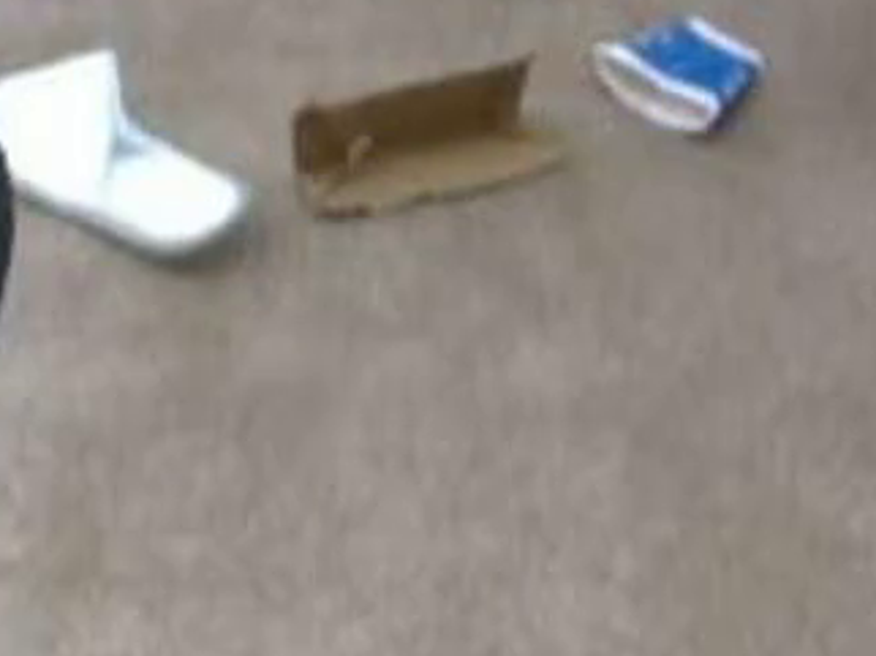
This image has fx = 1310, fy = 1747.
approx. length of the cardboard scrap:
0.187 metres
